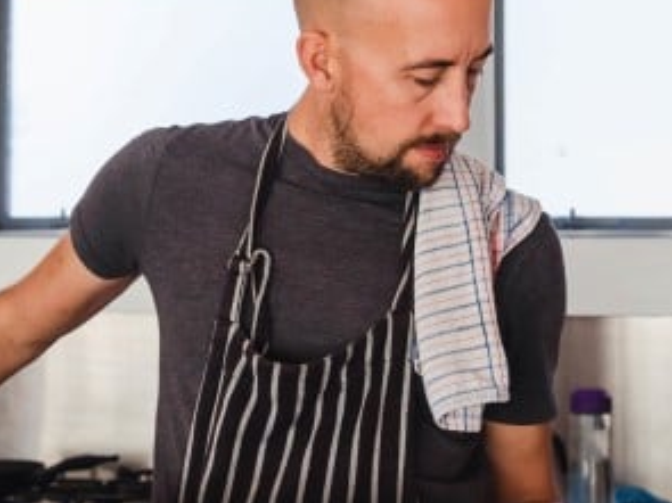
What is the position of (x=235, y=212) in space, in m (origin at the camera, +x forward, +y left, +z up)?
(1.94, 0.12, 0.05)

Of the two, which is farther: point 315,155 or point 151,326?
point 151,326

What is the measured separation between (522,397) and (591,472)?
4.58ft

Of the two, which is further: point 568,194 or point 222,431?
point 568,194

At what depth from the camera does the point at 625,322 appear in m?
3.33

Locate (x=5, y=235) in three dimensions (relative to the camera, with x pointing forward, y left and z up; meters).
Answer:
(3.51, 0.72, 0.03)

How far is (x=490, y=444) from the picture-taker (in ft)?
6.19

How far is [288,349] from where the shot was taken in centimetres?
187

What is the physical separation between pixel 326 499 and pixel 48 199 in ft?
6.53

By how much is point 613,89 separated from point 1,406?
1497mm

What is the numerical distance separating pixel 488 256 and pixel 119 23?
76.7 inches

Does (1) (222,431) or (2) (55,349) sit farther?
(2) (55,349)

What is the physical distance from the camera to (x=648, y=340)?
3324mm

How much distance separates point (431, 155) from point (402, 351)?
0.22 meters

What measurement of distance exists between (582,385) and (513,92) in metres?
0.65

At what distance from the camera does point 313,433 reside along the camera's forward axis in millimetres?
1768

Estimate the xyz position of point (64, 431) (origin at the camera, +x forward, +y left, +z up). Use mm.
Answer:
(3475, 588, -391)

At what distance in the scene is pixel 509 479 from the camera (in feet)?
6.17

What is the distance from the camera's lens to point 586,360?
11.0 feet

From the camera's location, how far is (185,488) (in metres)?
1.80

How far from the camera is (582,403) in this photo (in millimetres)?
3238
